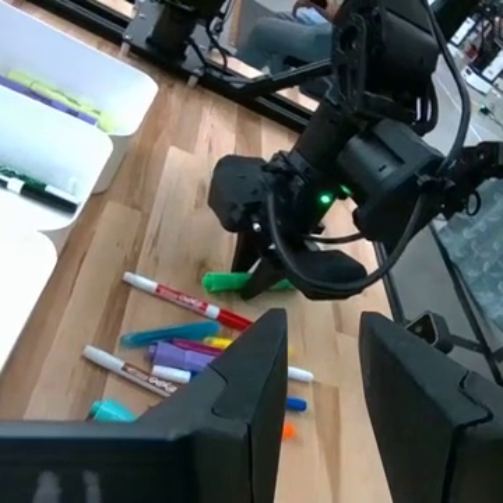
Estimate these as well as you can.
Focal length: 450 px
How much should the hand move in the plane perpendicular to the gripper's axis to point right at the purple marker at (x=171, y=356)? In centimetres, please. Number only. Positive means right and up.
Answer:
[-10.5, -14.2]
Is the red marker at (x=229, y=320) rightward of where the gripper currently is?
Answer:
no
Question for the scene: gripper goes 40 cm ahead in its facing direction — is the red marker at (x=229, y=320) still beyond it?
Answer:
no
